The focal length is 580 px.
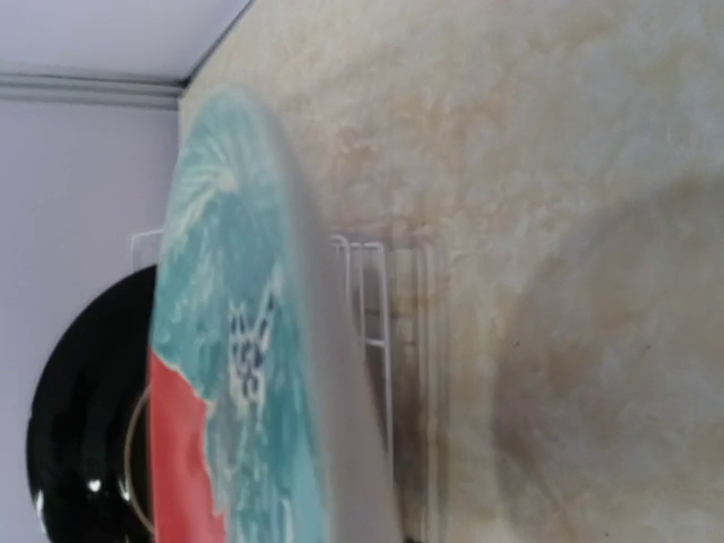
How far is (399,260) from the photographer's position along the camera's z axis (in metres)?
0.370

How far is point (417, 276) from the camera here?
0.354 m

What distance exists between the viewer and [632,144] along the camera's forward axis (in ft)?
0.745

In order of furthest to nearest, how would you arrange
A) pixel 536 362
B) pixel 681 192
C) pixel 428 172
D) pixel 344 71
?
pixel 344 71
pixel 428 172
pixel 536 362
pixel 681 192

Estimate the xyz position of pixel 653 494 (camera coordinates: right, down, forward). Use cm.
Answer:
(12.6, 9.5, 22.0)

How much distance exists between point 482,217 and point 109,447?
0.235 meters

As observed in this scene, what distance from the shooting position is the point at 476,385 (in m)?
0.312

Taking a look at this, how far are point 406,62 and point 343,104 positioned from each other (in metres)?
0.079

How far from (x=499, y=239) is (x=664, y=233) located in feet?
0.307

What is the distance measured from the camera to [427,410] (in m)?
0.350

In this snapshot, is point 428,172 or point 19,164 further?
point 19,164

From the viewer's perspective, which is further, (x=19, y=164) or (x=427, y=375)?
(x=19, y=164)

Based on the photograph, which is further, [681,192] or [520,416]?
[520,416]

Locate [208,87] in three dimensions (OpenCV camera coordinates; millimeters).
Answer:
(-184, -229, 688)

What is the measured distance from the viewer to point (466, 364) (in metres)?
0.320

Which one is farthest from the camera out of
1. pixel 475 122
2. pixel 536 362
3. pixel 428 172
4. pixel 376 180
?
pixel 376 180

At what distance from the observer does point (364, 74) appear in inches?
15.62

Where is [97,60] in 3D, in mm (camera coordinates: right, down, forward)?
(-347, -284, 710)

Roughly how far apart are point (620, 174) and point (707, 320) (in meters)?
0.072

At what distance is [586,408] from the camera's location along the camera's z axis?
0.824ft

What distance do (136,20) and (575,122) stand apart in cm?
57.3

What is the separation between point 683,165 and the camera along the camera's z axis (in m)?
0.208

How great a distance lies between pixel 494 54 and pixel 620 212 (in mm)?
114
